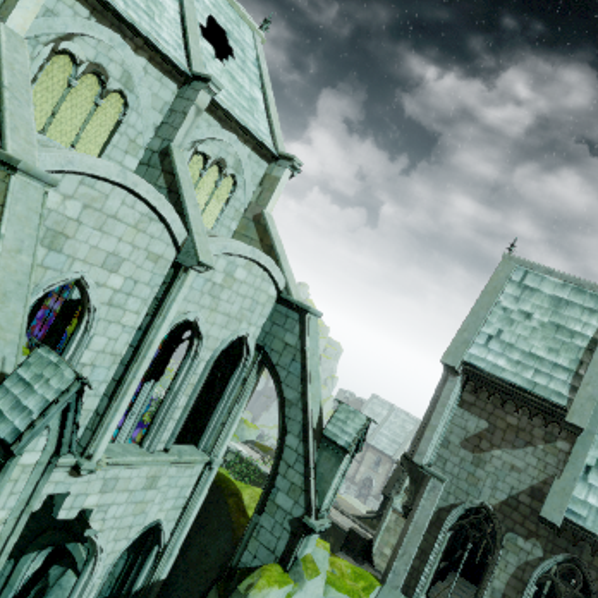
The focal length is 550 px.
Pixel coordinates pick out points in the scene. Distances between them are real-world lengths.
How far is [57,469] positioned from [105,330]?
3735 millimetres

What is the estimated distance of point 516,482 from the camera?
68.1 ft

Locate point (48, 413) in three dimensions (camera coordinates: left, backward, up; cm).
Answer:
(354, -826, -156)

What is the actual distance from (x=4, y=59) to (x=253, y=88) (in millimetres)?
12756

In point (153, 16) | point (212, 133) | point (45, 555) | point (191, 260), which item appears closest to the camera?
point (191, 260)

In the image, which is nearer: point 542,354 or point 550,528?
point 550,528

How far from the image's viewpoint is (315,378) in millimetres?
19882

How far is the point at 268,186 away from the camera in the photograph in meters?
22.3

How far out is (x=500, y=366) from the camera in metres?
21.5

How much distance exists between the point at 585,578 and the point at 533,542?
1765 mm

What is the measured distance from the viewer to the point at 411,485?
73.5ft

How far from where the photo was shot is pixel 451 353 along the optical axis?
22.2m

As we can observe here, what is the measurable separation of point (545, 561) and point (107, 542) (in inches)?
567

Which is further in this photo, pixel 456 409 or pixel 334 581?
pixel 456 409

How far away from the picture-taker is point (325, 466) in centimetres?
1876

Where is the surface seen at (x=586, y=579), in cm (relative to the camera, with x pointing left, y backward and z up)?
(-952, -1912, -907)

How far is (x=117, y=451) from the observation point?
56.5 feet

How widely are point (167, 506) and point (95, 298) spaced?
359 inches

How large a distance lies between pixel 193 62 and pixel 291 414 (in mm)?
12296

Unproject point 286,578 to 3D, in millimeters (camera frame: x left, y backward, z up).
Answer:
(332, -18059, -8334)

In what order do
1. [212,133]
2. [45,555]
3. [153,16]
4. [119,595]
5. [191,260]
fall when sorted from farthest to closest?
1. [45,555]
2. [119,595]
3. [212,133]
4. [153,16]
5. [191,260]

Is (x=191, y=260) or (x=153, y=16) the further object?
(x=153, y=16)

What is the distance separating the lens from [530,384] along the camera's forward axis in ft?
68.3
